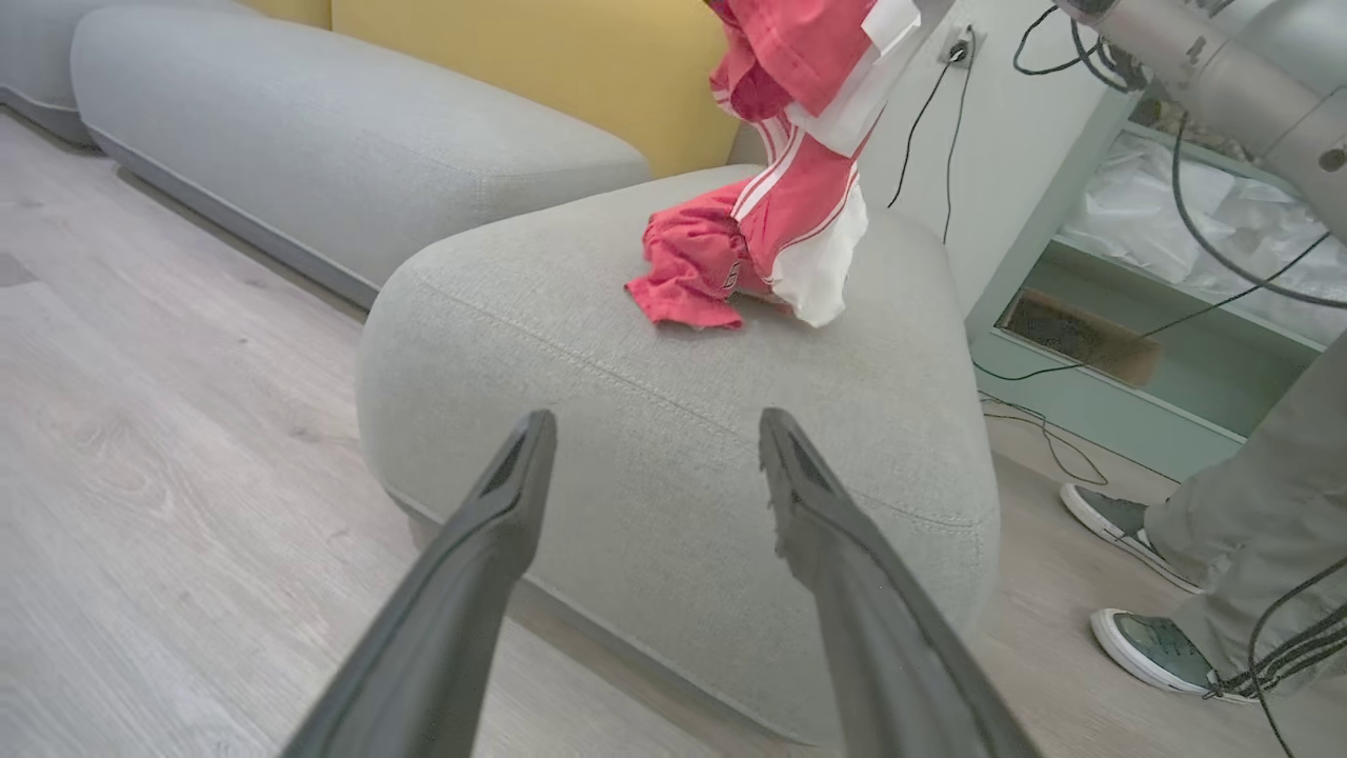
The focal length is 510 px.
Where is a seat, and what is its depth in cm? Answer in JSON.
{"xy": [631, 400], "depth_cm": 36.3}
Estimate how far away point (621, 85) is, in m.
1.096
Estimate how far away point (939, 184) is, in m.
1.349
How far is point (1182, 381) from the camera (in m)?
1.266
